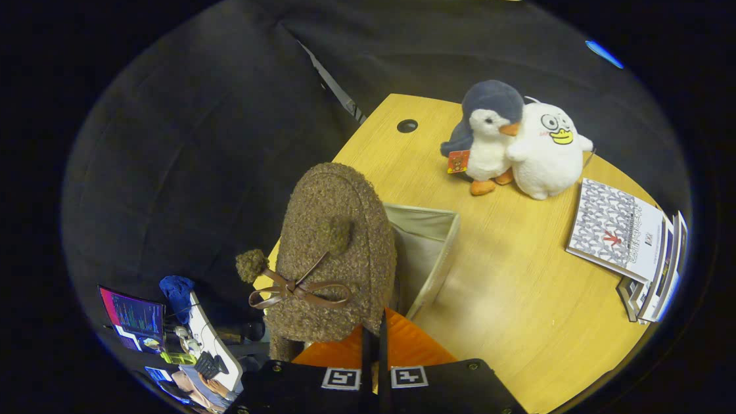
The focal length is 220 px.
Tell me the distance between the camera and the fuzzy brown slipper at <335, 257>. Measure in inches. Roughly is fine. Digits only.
5

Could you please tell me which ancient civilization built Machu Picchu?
Machu Picchu was built by the Inca civilization.

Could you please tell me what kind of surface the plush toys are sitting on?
A light wooden table.

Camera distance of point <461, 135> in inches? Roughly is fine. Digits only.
13

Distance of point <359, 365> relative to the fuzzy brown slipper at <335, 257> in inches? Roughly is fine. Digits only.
3

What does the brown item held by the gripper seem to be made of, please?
It seems to be made of a soft, fuzzy, woolly fabric.

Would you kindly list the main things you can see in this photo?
There are two plush toys, a fuzzy brown slipper with a bow, an open cream bin, some books or notebooks, and a monitor in the background.

